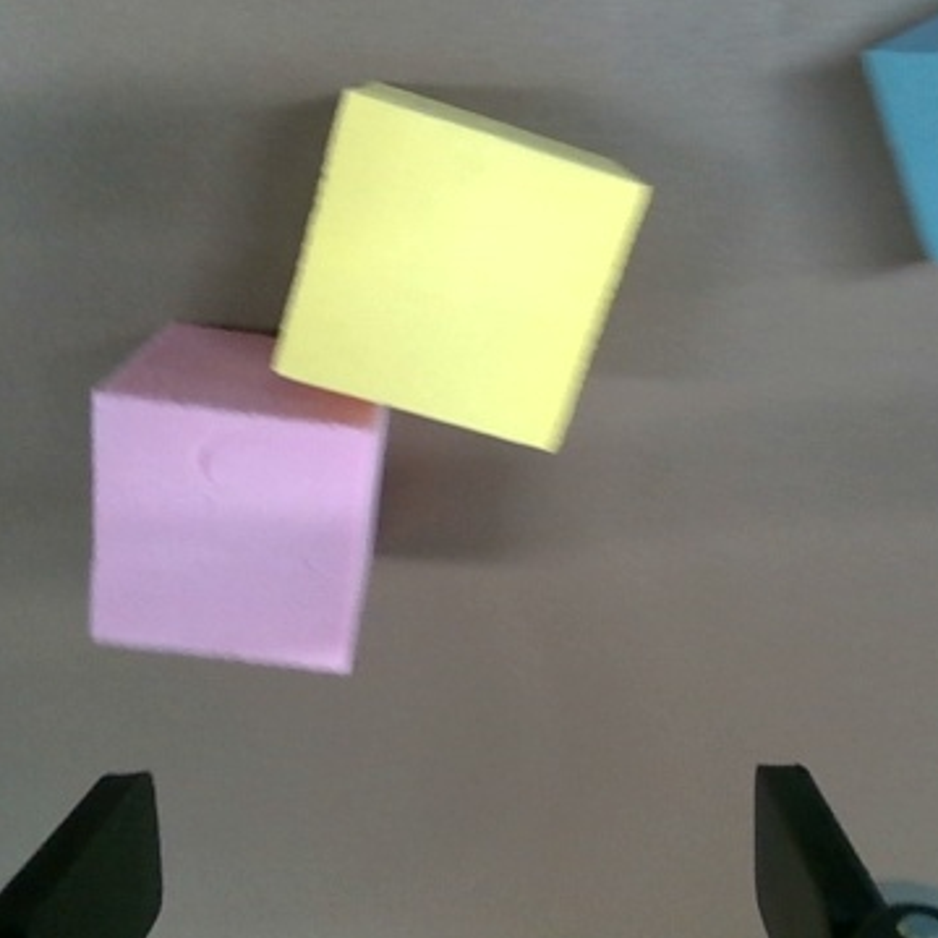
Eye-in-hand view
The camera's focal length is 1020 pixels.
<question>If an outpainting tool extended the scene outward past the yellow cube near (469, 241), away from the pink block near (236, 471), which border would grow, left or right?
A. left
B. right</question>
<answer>B</answer>
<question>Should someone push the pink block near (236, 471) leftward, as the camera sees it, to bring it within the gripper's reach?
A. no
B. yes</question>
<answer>A</answer>
